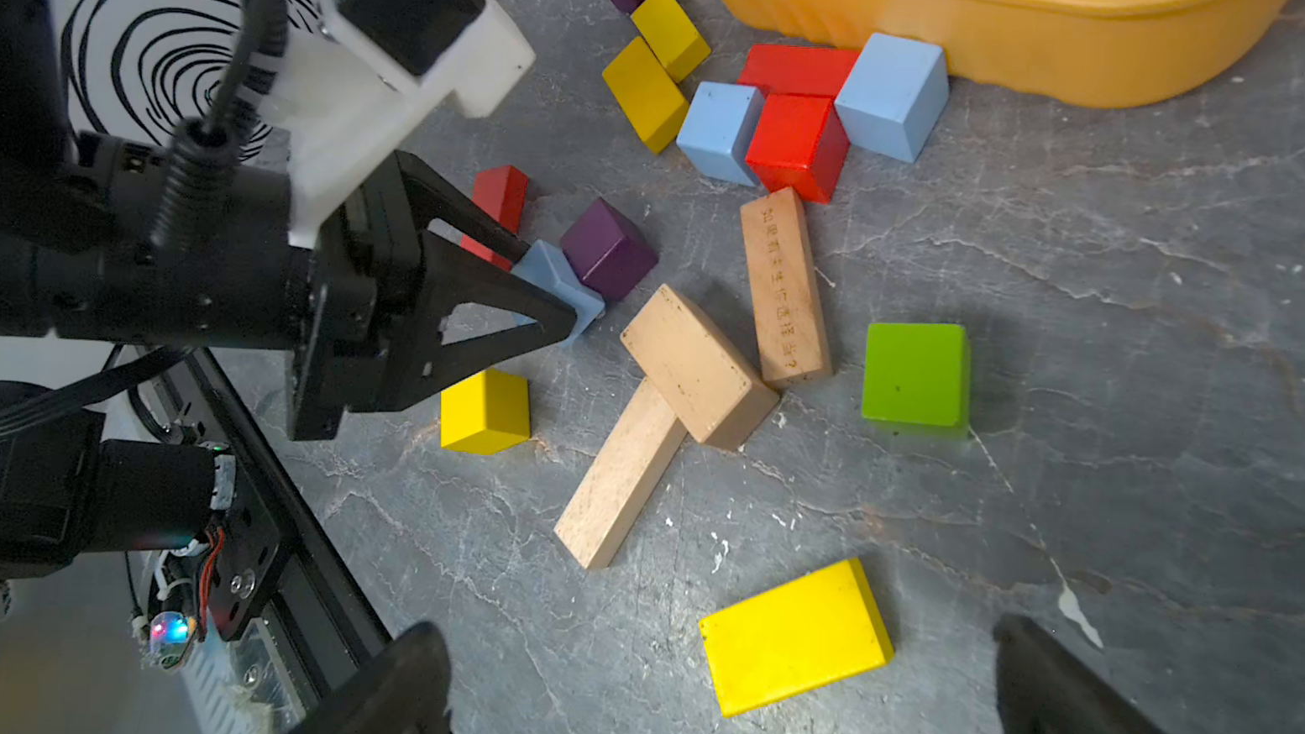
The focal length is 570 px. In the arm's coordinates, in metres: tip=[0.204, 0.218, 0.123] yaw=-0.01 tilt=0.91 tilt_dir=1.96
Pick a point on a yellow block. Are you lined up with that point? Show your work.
Yellow block: pixel (800, 637)
Spot straight below the gripper: (864, 600)
Offset right in the picture: about -0.022 m
Offset up in the picture: about -0.011 m
Picture right, in the arm's axes = (cos(yaw), sin(yaw)) = (cos(-0.01), sin(-0.01)) = (1.000, -0.010)
Picture up, in the arm's axes = (-sin(yaw), cos(yaw)) = (0.010, 1.000)
Move = offset right * picture right + offset up * picture up = -0.022 * (1.000, -0.010) + (-0.011) * (0.010, 1.000) = (-0.022, -0.011) m
New position = tip + move = (0.204, 0.218) + (-0.022, -0.011) = (0.182, 0.207) m
Length of the move = sqrt((-0.022)^2 + (-0.011)^2) = 0.025 m
Lined up (within 0.02 m)? 0.025 >= 0.02, so no
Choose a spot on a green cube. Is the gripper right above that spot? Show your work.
Green cube: pixel (918, 357)
Spot straight below the gripper: (864, 600)
Offset right in the picture: about 0.026 m
Offset up in the picture: about 0.067 m
Picture right, in the arm's axes = (cos(yaw), sin(yaw)) = (cos(-0.01), sin(-0.01)) = (1.000, -0.010)
Picture up, in the arm's axes = (-sin(yaw), cos(yaw)) = (0.010, 1.000)
Move = offset right * picture right + offset up * picture up = 0.026 * (1.000, -0.010) + 0.067 * (0.010, 1.000) = (0.027, 0.067) m
New position = tip + move = (0.204, 0.218) + (0.027, 0.067) = (0.231, 0.285) m
Length of the move = sqrt(0.027^2 + 0.067^2) = 0.072 m
Lined up (within 0.02 m)? 0.072 >= 0.02, so no
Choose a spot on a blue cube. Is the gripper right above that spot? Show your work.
Blue cube: pixel (896, 91)
Spot straight below the gripper: (864, 600)
Offset right in the picture: about 0.029 m
Offset up in the picture: about 0.161 m
Picture right, in the arm's axes = (cos(yaw), sin(yaw)) = (cos(-0.01), sin(-0.01)) = (1.000, -0.010)
Picture up, in the arm's axes = (-sin(yaw), cos(yaw)) = (0.010, 1.000)
Move = offset right * picture right + offset up * picture up = 0.029 * (1.000, -0.010) + 0.161 * (0.010, 1.000) = (0.031, 0.161) m
New position = tip + move = (0.204, 0.218) + (0.031, 0.161) = (0.235, 0.379) m
Length of the move = sqrt(0.031^2 + 0.161^2) = 0.164 m
Lined up (within 0.02 m)? 0.164 >= 0.02, so no
